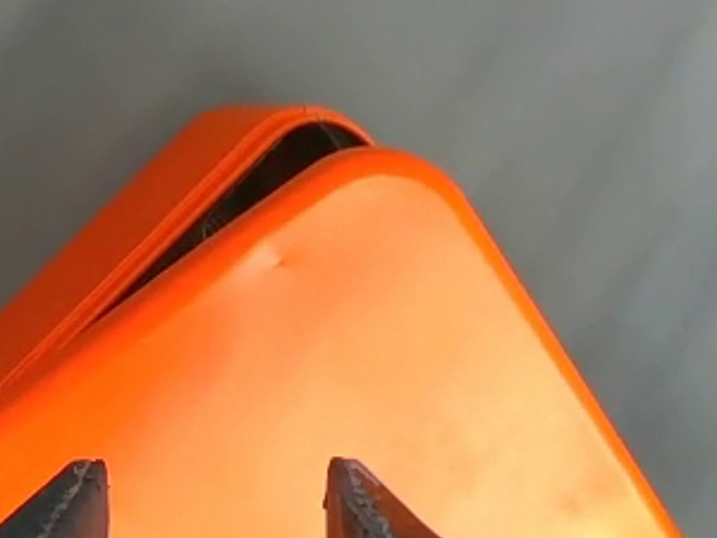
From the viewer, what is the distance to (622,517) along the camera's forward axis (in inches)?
8.98

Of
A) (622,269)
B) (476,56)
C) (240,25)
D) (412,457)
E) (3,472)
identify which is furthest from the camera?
(622,269)

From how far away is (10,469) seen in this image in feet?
0.62

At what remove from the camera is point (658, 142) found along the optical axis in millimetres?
360

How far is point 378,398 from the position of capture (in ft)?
0.67

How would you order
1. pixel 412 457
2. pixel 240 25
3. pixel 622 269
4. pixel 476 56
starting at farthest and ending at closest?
1. pixel 622 269
2. pixel 476 56
3. pixel 240 25
4. pixel 412 457

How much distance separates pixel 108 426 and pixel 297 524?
0.05 metres

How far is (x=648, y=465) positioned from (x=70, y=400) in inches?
10.71

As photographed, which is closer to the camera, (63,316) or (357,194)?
(357,194)

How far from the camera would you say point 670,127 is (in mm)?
362

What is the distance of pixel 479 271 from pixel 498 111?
13.6 cm

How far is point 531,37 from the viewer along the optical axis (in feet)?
1.07

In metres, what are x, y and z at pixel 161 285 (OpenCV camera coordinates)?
(-0.041, 0.003, 0.194)

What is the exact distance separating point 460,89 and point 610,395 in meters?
0.14

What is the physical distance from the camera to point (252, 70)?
28.1cm

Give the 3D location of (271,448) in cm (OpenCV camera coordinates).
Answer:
(-1.9, 3.9, 20.2)

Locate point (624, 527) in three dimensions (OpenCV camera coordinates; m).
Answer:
(0.063, 0.062, 0.229)

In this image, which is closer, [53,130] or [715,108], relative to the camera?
[53,130]

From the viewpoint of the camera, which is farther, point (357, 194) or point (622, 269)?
point (622, 269)

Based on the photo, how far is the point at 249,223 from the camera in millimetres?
193

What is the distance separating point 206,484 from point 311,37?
0.482 feet

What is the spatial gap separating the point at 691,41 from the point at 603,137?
48 mm

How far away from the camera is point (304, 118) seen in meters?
0.23
